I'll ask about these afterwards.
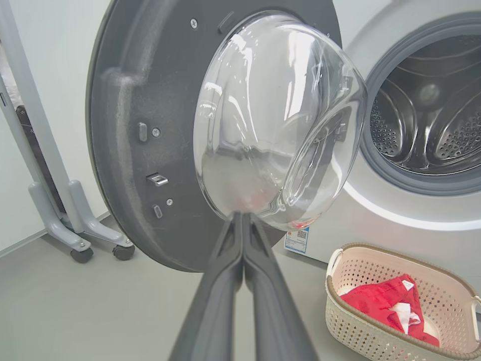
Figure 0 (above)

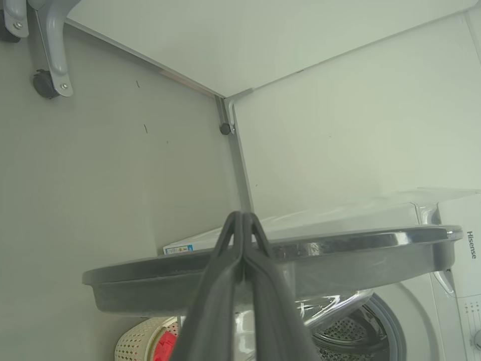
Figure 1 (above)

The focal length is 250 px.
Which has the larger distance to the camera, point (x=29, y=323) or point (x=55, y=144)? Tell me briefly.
Point (x=55, y=144) is the farther one.
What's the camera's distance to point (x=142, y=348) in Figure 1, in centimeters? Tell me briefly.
It's about 50.1 cm away.
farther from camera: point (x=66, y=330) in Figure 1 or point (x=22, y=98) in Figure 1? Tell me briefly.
Point (x=22, y=98) in Figure 1.
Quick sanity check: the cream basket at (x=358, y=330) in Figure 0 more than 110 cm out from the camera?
no
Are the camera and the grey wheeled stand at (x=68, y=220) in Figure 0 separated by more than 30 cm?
yes
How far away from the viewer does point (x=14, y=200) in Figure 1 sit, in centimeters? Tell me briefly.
It's roughly 46.0 cm from the lens.
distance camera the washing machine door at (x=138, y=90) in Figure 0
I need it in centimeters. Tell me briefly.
About 20.0 cm from the camera.
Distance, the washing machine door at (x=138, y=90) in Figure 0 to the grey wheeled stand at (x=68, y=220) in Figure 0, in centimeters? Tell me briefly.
The distance is about 78.0 cm.
